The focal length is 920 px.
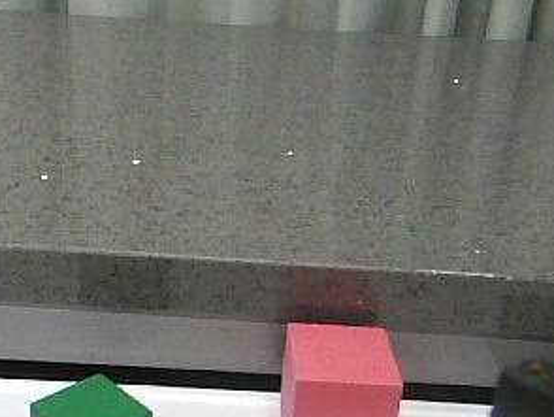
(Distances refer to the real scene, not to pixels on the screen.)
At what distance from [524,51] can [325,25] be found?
0.794 ft

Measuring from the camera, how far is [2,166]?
66.2 cm

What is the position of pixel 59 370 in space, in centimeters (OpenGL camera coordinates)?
(-14.2, -10.6, -59.7)

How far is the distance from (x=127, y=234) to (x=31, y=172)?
121 millimetres

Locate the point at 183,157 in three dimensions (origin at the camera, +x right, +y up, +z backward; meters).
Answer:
(-0.072, 0.039, -0.711)

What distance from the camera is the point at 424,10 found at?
1.177 meters

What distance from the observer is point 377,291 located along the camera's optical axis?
57.6 centimetres

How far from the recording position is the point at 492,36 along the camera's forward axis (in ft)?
3.907

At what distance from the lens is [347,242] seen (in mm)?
600

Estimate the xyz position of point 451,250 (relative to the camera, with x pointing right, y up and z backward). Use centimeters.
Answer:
(11.0, -2.6, -60.3)

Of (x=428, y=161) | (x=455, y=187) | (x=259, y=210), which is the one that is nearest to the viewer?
(x=259, y=210)

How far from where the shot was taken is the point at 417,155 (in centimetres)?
76.1

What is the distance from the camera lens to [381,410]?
524 mm

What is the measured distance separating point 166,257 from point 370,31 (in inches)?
27.12

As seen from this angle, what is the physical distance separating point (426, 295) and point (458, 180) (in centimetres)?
16.6

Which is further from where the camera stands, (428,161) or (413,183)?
(428,161)

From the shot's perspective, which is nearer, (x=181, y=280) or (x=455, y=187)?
(x=181, y=280)

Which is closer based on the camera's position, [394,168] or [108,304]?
[108,304]

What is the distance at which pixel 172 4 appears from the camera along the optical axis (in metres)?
1.170

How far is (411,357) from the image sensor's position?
1.979ft

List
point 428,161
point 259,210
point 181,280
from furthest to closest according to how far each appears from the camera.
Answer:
point 428,161, point 259,210, point 181,280

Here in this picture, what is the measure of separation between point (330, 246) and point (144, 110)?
28.5cm

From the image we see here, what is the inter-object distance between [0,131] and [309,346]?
1.105 feet
